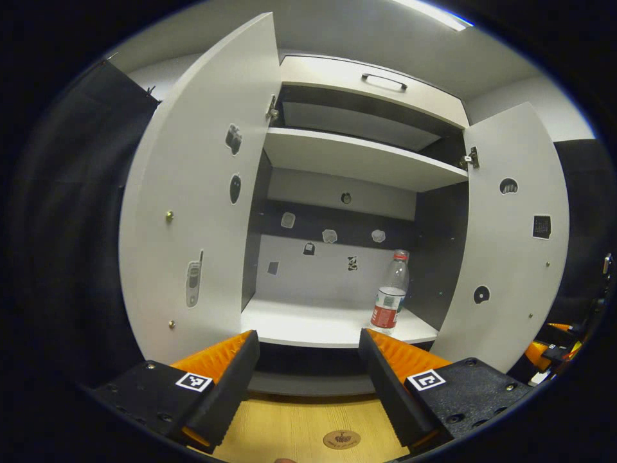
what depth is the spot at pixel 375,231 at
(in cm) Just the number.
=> 63.4
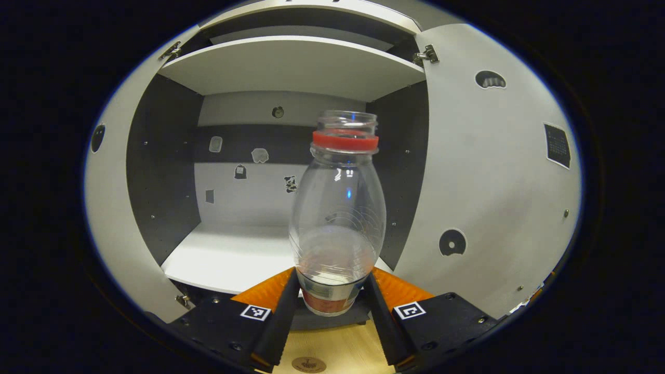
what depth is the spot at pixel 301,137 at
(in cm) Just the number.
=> 42.1
